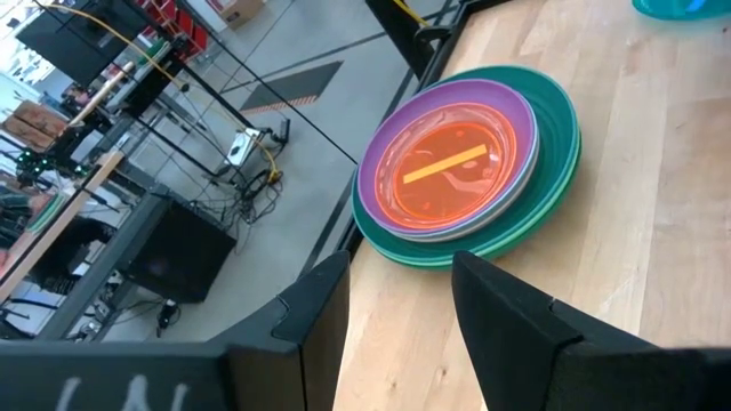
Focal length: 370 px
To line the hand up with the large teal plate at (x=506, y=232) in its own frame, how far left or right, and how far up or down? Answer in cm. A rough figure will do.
right by 11 cm and down by 7 cm
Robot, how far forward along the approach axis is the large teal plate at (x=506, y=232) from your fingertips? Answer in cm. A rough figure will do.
~20 cm
